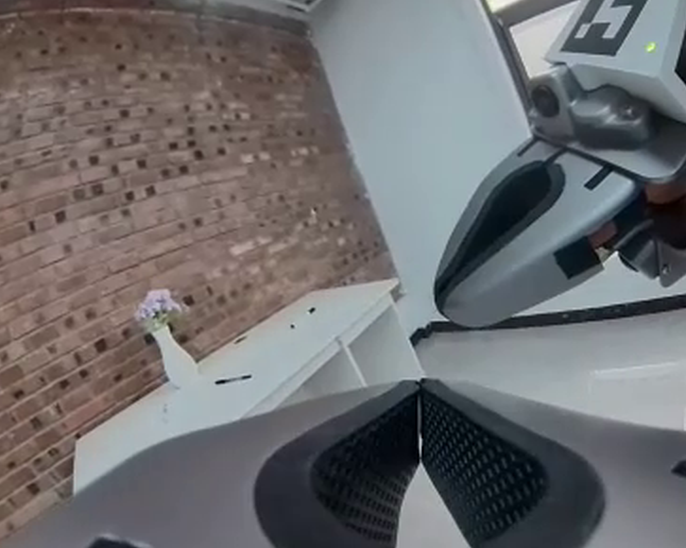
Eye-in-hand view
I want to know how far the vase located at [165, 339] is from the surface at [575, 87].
3.9 feet.
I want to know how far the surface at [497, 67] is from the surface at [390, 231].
4.3 feet.
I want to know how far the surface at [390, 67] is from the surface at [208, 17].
3.8 feet.
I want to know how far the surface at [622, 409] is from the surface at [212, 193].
6.8 feet.
